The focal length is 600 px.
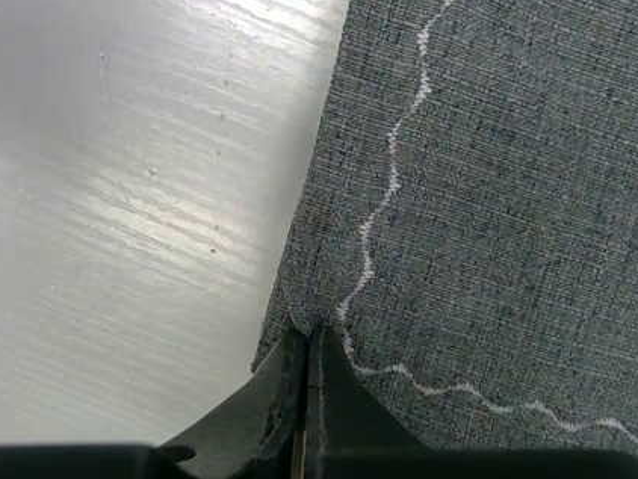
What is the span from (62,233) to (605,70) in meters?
0.142

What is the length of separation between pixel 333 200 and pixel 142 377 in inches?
2.93

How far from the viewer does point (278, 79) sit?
148mm

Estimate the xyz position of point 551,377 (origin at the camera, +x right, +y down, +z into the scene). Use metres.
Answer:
(0.062, 0.037, 0.155)

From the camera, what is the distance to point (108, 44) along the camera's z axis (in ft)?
0.486

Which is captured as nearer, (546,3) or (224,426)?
(224,426)

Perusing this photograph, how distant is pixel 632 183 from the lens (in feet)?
0.482

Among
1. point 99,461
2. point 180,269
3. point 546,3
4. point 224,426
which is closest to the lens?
point 99,461

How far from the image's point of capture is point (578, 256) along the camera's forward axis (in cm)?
15.0

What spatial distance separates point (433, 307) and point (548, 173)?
44 mm

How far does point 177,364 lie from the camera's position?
166 mm

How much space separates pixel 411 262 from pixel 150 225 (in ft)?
0.225

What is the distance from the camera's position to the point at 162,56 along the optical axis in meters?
0.148

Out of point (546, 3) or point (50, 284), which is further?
point (50, 284)

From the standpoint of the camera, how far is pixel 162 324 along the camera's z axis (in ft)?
0.537

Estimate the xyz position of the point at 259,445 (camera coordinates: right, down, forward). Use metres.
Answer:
(-0.008, 0.027, 0.077)

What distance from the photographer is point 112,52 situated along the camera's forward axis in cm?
14.8
